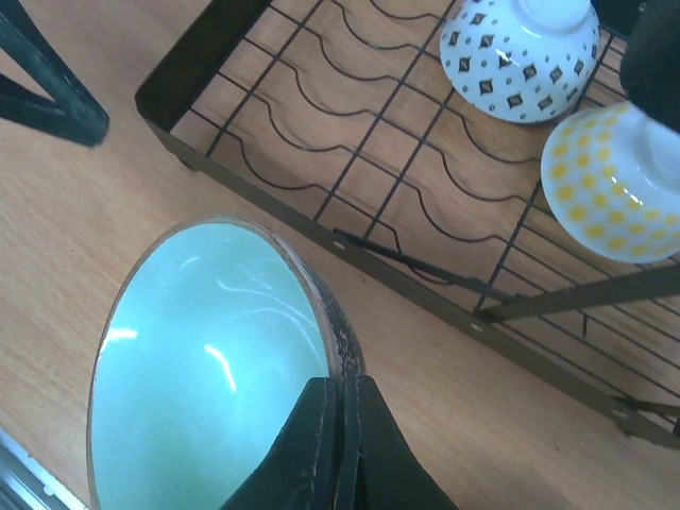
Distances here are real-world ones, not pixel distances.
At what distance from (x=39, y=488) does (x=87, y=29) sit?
34.1cm

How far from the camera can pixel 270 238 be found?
0.122 m

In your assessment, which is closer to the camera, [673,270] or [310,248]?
[673,270]

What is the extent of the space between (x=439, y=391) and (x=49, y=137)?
0.344 meters

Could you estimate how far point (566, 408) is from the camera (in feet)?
0.950

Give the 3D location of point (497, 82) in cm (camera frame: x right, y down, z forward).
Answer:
(11.3, -11.9, 29.2)

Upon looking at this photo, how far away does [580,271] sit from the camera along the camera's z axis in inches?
12.32

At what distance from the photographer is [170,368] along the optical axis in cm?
16.7

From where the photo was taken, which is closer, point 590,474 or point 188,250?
point 188,250

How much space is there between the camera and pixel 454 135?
334mm

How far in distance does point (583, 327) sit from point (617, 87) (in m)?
0.197

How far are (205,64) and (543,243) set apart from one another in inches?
11.18

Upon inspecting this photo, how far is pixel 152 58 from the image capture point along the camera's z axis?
0.336 meters

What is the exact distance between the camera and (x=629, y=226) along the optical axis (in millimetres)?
267

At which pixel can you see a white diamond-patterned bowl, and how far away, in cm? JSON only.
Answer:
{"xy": [519, 53], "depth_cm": 27.7}

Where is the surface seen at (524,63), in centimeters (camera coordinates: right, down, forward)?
(12.6, -12.7, 27.8)

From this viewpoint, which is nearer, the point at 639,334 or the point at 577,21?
the point at 577,21

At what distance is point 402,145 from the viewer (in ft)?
1.081

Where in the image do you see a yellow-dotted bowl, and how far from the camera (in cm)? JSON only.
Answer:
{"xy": [611, 191], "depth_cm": 26.2}
